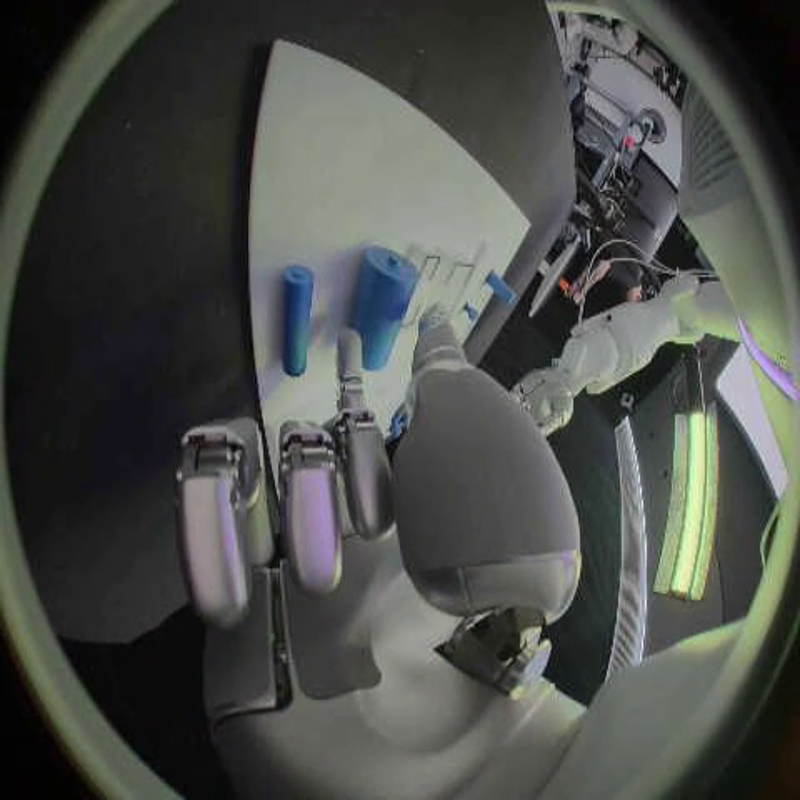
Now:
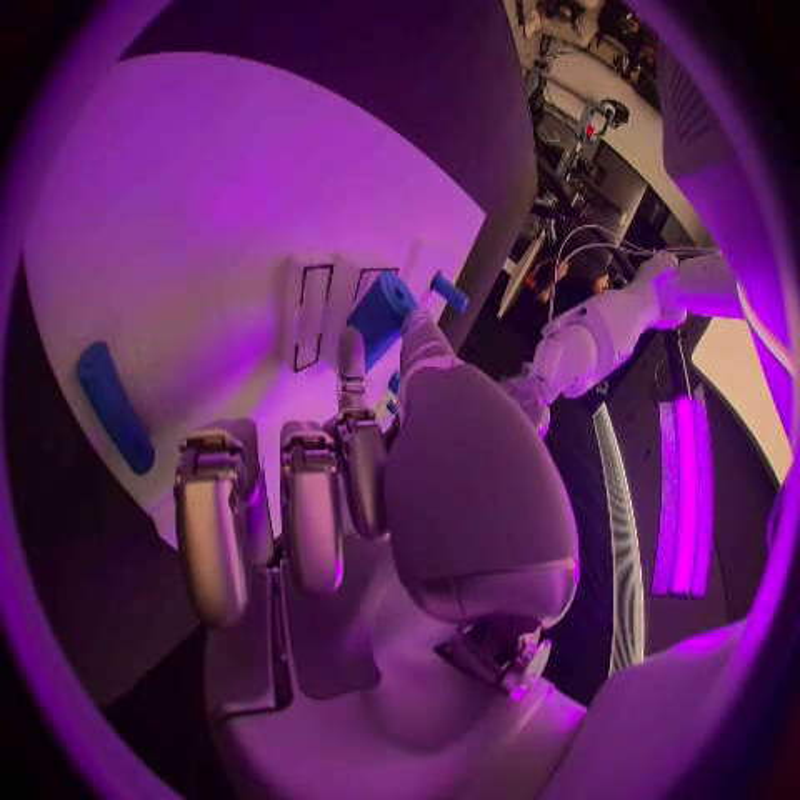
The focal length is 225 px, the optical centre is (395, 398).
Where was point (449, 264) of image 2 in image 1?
[498, 262]
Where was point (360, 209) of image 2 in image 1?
[452, 216]
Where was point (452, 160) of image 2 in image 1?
[511, 183]
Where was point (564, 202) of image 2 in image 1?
[599, 213]
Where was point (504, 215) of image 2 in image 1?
[543, 218]
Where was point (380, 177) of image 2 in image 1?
[467, 196]
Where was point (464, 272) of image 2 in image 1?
[507, 270]
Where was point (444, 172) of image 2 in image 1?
[504, 192]
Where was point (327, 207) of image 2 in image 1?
[435, 213]
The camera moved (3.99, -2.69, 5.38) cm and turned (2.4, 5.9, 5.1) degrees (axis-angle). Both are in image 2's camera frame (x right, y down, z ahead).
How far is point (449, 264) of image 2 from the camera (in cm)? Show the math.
In image 1: (498, 262)
Lens distortion: too large to triangulate
Depth by eye ≈ 25.0 cm
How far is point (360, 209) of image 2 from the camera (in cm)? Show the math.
In image 1: (452, 216)
Lens distortion: too large to triangulate
Depth by eye ≈ 11.3 cm
